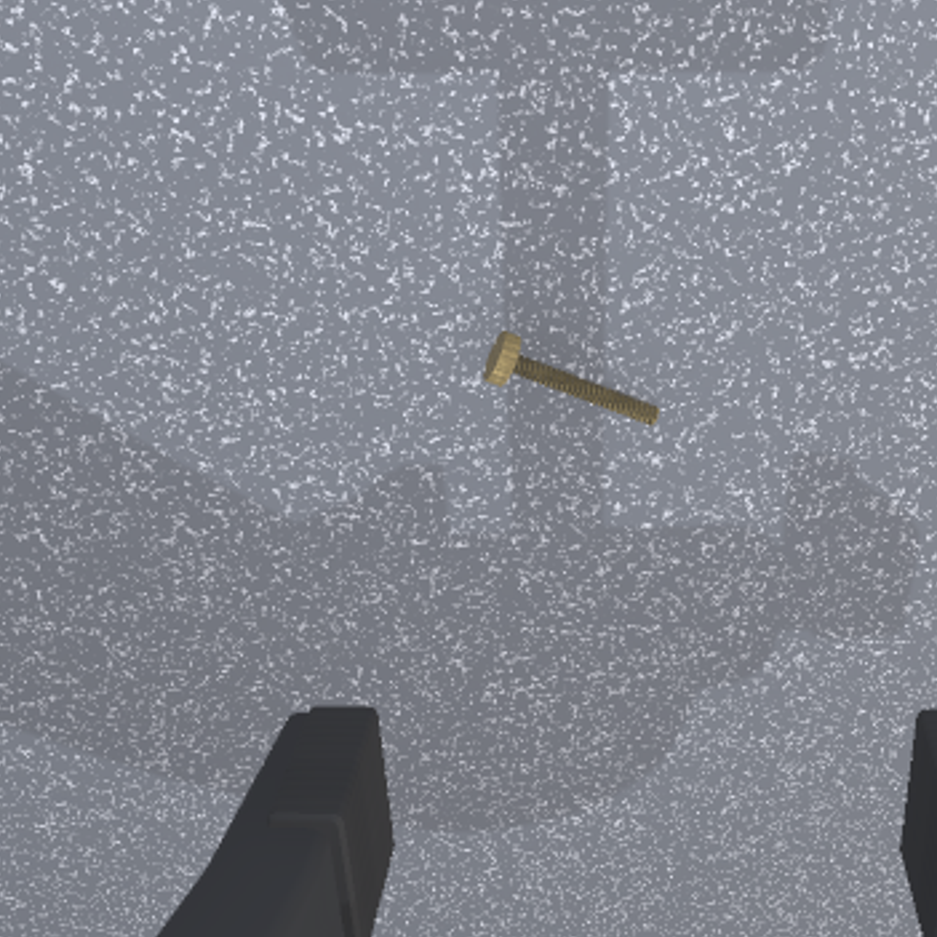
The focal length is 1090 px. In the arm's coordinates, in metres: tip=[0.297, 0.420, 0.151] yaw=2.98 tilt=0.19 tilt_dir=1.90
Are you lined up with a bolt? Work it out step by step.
Bolt: pixel (559, 380)
Where the gripper would land: (607, 400)
Offset right in the image ≈ -0.009 m
Offset up in the image ≈ 0.005 m
Image right, in the arm's axes = (cos(yaw), sin(yaw)) = (cos(2.98), sin(2.98)) = (-0.987, 0.161)
Image up, in the arm's axes = (-sin(yaw), cos(yaw)) = (-0.161, -0.987)
Move = offset right · image right + offset up · image up = -0.009 · (-0.987, 0.161) + 0.005 · (-0.161, -0.987) = (0.008, -0.006) m
New position = tip + move = (0.297, 0.420) + (0.008, -0.006) = (0.305, 0.414) m
Length of the move = √(0.008² + (-0.006)²) = 0.010 m
Lined up (within 0.02 m)? 0.010 < 0.02, so yes
